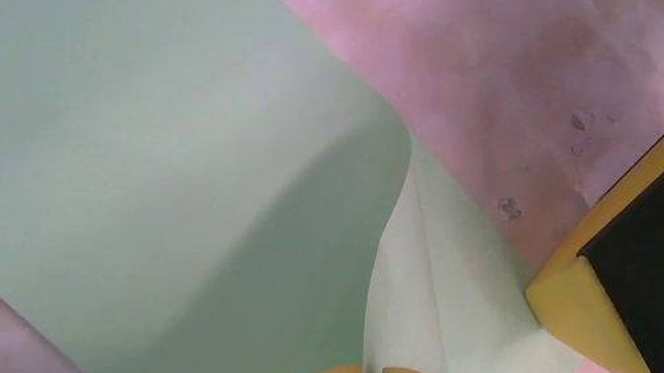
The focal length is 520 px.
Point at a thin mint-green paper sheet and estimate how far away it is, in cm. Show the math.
Position in the image: (184, 180)
Edges: (53, 341), (343, 64)
Size in pixels = √((343 - 53)² + (341 - 64)²) = 401 px
Physical size ≈ 9.6 cm
Depth = focal length × physical size / size in pixels = 520 × 9.6 / 401 = 12.4 cm
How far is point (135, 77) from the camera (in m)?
0.122
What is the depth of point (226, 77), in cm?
13.1
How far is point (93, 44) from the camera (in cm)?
12.0
